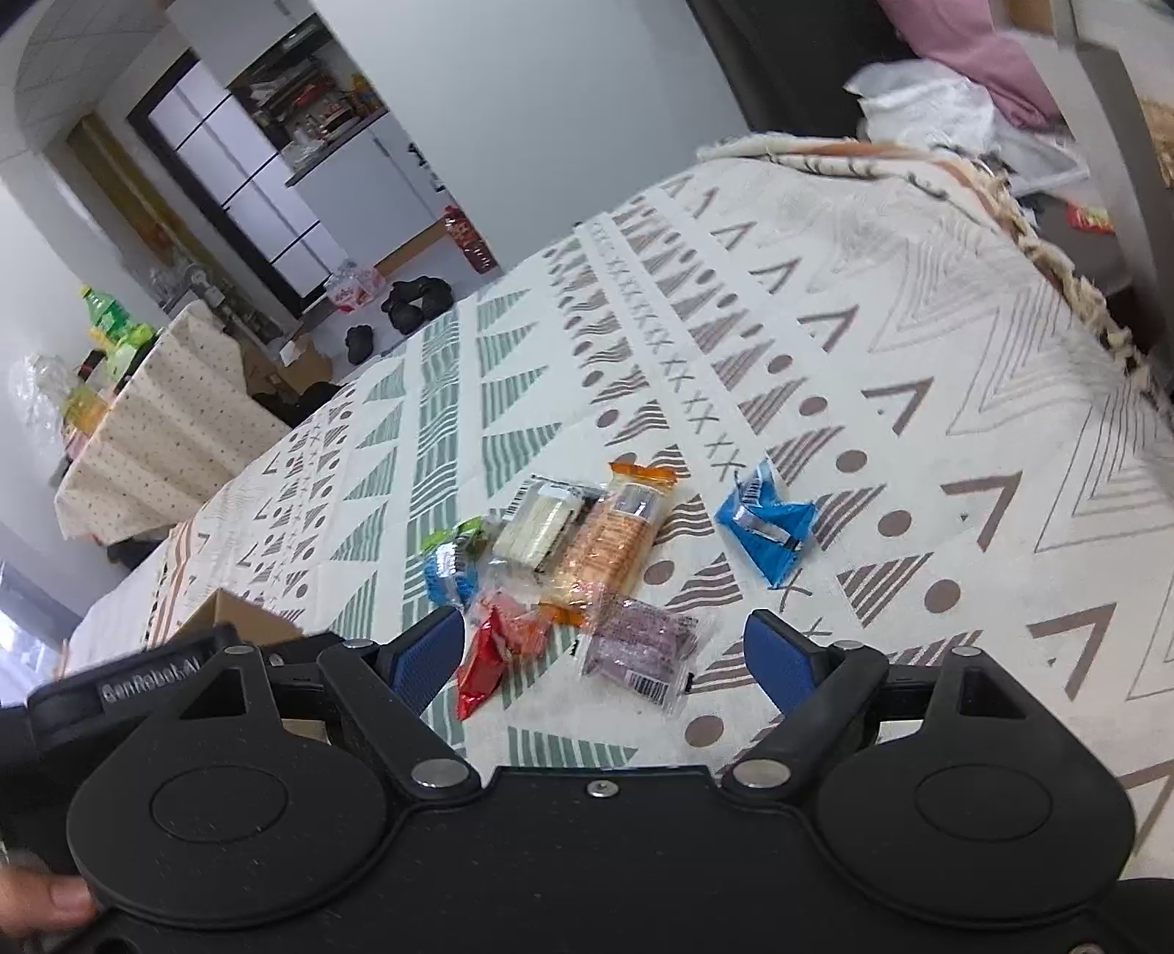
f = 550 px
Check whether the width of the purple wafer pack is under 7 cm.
yes
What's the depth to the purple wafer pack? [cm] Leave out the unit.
23.4
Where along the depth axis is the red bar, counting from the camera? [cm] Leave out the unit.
27.4
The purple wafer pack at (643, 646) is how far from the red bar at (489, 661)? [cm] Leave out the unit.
9.0
